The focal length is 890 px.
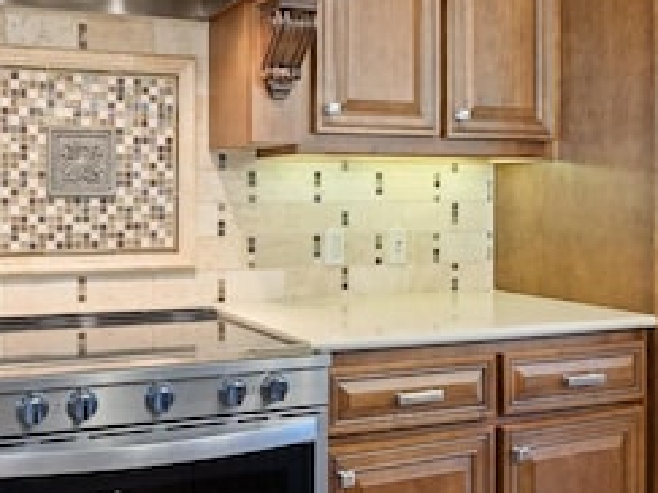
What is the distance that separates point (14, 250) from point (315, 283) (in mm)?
974

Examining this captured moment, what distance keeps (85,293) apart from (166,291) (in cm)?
25

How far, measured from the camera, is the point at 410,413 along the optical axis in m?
2.29

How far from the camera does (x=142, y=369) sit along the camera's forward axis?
1.84 meters

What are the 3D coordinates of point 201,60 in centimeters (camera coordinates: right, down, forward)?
(-39, -56, 263)

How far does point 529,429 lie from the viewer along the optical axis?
8.16 ft

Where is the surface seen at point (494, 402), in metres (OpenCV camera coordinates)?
(0.41, 0.40, 2.42)

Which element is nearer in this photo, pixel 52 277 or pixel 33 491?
pixel 33 491

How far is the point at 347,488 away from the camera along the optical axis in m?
2.20

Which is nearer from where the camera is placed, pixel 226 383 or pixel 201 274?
pixel 226 383

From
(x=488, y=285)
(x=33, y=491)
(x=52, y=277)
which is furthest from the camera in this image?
(x=488, y=285)

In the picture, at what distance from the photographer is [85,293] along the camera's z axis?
2.50 metres

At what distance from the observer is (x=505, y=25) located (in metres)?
2.85

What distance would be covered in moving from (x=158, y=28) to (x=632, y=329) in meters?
1.59

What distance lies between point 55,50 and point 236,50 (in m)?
0.51

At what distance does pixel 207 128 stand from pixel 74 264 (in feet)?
1.87

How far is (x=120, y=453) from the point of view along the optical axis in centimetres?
182

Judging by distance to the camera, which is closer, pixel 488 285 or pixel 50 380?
pixel 50 380

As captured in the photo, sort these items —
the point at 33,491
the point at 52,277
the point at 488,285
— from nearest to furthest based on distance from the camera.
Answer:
the point at 33,491 → the point at 52,277 → the point at 488,285

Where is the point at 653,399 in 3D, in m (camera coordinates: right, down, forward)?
(0.89, 0.42, 2.69)

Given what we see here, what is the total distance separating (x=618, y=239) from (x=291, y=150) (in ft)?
3.28

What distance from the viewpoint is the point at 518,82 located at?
289 cm

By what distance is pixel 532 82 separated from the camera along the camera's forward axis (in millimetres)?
2910
